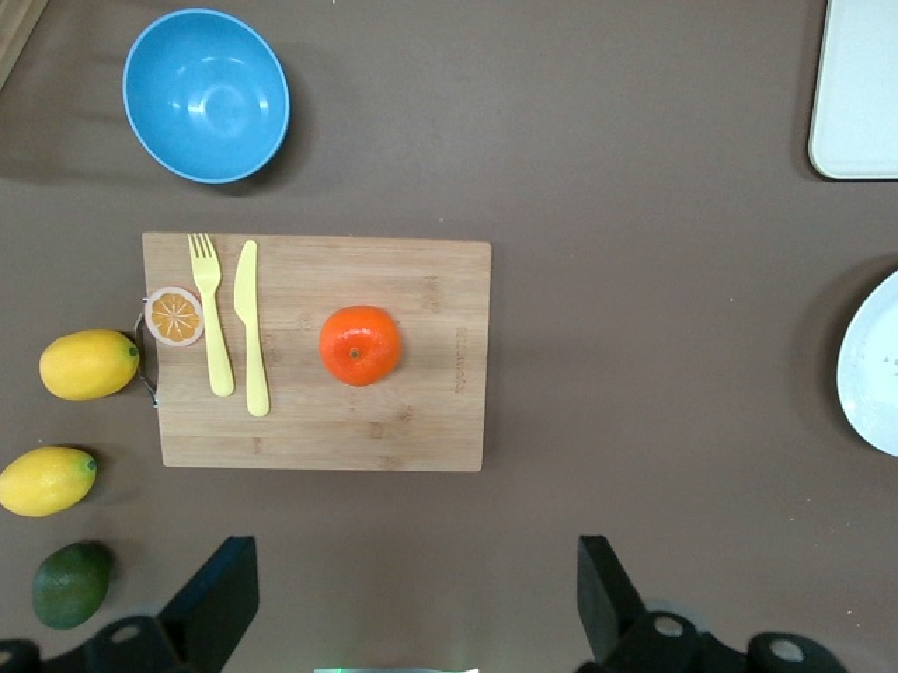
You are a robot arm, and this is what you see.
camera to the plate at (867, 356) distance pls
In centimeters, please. That's 56.7 centimeters.
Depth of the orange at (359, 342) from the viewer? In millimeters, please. 479 millimeters.
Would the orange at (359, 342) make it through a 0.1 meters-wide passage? yes
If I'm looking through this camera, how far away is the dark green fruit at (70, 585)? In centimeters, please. Looks like 53.8 centimeters.
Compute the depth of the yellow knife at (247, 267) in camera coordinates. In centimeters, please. It's roughly 51.3 centimeters from the lens.
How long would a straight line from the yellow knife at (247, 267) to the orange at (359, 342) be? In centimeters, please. It comes to 13.8 centimeters.
